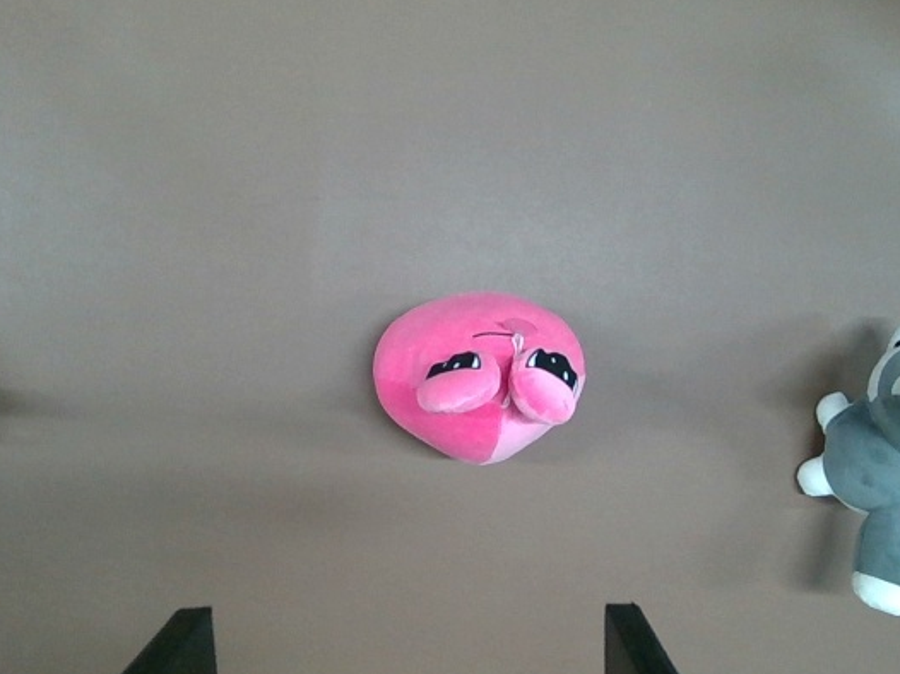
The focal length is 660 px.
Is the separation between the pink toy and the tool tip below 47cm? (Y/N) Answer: Y
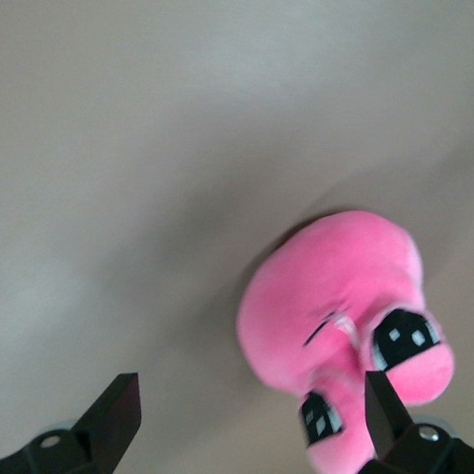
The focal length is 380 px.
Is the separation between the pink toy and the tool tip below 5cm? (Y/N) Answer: N
